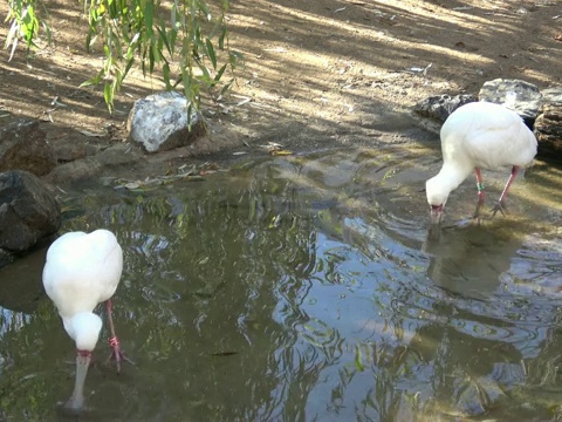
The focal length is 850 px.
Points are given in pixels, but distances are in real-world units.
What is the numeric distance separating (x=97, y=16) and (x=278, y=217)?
203 centimetres

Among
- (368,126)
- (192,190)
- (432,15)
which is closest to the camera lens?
(192,190)

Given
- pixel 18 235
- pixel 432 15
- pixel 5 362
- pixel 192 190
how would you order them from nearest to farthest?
pixel 5 362
pixel 18 235
pixel 192 190
pixel 432 15

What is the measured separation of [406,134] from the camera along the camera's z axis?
761 centimetres

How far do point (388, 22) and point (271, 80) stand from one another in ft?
7.40

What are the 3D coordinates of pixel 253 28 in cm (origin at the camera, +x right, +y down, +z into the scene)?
(-31, -205, 958)

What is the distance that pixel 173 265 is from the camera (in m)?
5.50

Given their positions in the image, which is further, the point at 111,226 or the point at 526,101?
the point at 526,101

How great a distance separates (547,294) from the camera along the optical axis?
5132 mm

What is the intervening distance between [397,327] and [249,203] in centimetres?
192

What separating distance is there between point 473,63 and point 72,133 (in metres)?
4.30

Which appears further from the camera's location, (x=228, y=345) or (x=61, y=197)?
(x=61, y=197)

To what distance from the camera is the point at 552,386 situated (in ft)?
14.2

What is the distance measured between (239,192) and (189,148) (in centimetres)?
90

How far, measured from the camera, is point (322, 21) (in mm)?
9895

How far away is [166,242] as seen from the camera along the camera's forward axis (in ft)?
19.0

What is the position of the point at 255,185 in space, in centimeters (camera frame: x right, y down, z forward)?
(-20, -20, 665)

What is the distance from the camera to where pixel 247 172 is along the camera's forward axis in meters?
6.87

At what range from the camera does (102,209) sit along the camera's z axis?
6.27 m

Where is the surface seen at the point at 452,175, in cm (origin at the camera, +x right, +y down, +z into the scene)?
(124, -26, 609)

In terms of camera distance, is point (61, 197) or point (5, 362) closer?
point (5, 362)

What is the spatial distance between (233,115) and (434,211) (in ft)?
8.26

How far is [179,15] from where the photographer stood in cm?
415
